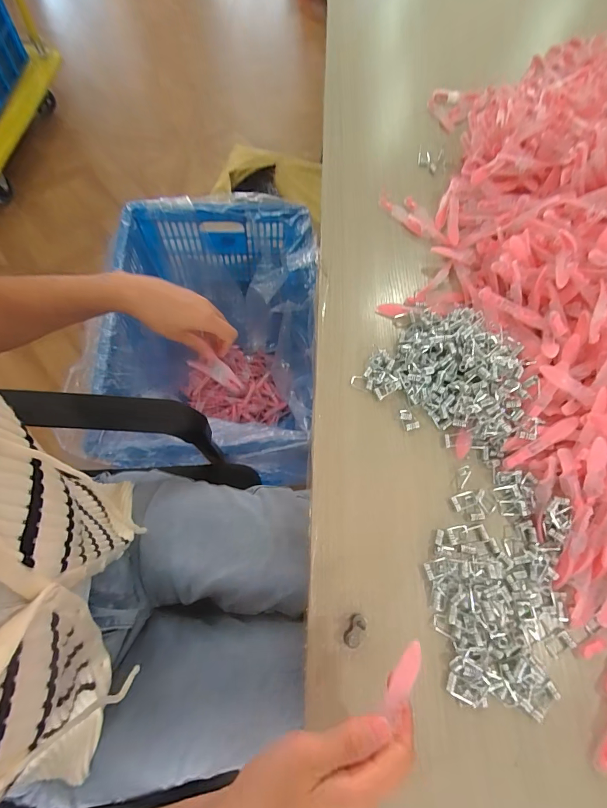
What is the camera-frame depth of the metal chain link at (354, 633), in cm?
30.2
